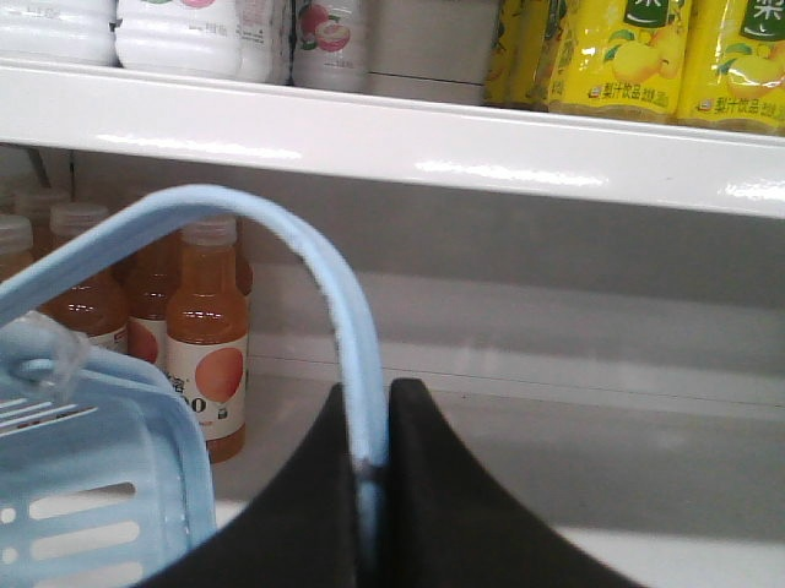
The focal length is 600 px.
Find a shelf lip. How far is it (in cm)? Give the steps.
Pixel: (66, 107)
Edges: (387, 182), (396, 98)
Apparent span = √((396 − 387)² + (182 − 98)²) = 84 px
Physical span ≈ 3.3 cm
Distance from the camera = focal length × physical span / apparent span = 600 × 3.3 / 84 = 23.6 cm
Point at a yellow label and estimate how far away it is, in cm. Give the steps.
Pixel: (620, 58)
Edges: (560, 44), (682, 59)
Apparent span = √((682 − 560)² + (59 − 44)²) = 123 px
Physical span ≈ 6.7 cm
Distance from the camera = focal length × physical span / apparent span = 600 × 6.7 / 123 = 32.7 cm
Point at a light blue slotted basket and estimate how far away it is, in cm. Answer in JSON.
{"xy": [135, 447], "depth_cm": 22.1}
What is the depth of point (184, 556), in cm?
6.7
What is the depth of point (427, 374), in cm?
66.1
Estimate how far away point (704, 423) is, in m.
0.652
